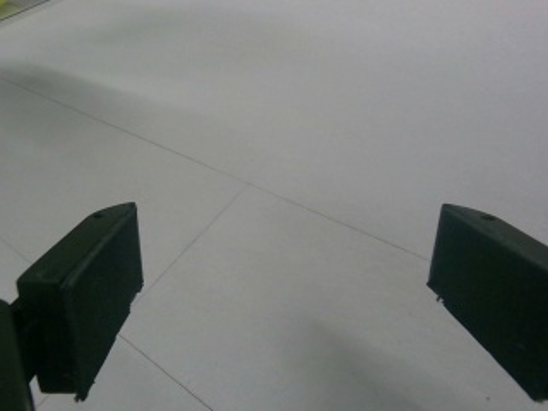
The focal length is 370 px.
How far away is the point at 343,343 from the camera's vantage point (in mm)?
136

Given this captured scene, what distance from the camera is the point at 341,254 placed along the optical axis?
0.529 ft

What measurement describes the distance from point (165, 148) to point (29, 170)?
0.263 feet

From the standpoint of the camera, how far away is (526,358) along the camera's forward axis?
0.067 meters

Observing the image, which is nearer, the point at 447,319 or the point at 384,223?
the point at 447,319

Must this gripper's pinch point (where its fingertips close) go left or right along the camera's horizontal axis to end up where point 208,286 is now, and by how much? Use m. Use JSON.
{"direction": "left", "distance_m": 0.029}

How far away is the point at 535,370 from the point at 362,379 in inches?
2.77

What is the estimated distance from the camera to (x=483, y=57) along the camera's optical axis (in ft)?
0.870

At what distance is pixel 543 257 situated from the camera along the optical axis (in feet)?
0.216

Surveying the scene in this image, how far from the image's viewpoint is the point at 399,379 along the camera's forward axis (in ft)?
0.416

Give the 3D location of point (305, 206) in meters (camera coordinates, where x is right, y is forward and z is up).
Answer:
(0.015, 0.180, 0.000)

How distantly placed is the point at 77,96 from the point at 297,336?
232 millimetres

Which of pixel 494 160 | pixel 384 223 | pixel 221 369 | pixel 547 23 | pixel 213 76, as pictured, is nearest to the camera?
pixel 221 369

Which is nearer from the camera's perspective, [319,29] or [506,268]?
[506,268]

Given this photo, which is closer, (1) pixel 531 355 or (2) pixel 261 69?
(1) pixel 531 355

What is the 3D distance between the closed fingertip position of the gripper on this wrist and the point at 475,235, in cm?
5.3

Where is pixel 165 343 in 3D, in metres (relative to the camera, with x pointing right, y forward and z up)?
(-0.041, 0.137, -0.052)

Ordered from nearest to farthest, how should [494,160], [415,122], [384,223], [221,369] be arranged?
[221,369] < [384,223] < [494,160] < [415,122]

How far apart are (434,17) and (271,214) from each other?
247mm

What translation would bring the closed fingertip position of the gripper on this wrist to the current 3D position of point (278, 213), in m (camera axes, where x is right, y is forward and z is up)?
(0.000, 0.065, 0.003)

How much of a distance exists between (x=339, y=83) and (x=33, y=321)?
231 millimetres

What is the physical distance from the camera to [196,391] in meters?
0.126

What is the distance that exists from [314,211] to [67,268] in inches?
4.97

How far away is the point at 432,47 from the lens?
27.9cm

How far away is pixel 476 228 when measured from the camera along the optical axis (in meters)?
0.076

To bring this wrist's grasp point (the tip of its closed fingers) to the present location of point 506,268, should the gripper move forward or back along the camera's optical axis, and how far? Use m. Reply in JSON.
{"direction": "back", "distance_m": 0.043}

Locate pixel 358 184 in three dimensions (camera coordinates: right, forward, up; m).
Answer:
(0.042, 0.189, 0.011)
